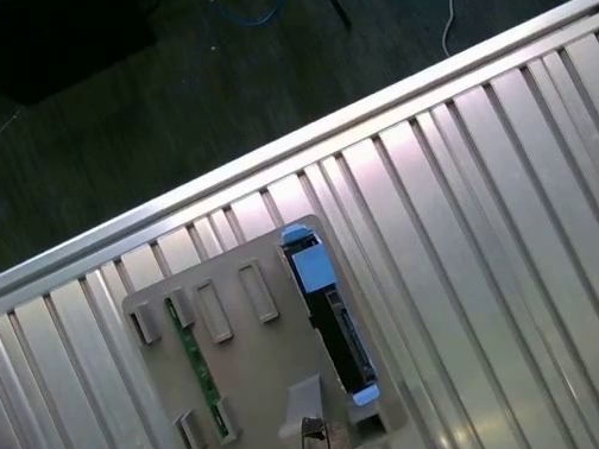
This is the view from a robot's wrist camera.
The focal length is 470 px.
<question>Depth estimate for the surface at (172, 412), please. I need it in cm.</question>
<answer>43.5 centimetres</answer>
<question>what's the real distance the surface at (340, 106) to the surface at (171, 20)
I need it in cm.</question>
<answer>54.7 centimetres</answer>
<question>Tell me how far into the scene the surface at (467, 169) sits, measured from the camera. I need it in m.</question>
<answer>0.454 metres</answer>
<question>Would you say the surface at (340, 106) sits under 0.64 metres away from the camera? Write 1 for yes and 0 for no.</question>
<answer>0</answer>
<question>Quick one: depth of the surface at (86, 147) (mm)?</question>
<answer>1333 millimetres</answer>
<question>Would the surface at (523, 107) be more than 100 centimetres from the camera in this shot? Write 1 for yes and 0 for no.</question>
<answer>0</answer>
